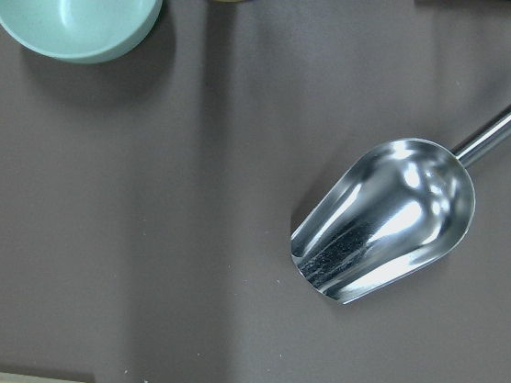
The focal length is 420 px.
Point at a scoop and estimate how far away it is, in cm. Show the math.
Pixel: (383, 219)
Opposite edges: (411, 138), (462, 240)
Size in the image = √((462 - 411)² + (240 - 138)²) = 114 px
Physical size ≈ 8.5 cm
Depth = focal length · physical size / size in the image = 420 · 8.5 / 114 = 31.3 cm
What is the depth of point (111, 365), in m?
0.367
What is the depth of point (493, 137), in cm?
31.1
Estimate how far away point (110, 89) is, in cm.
36.7
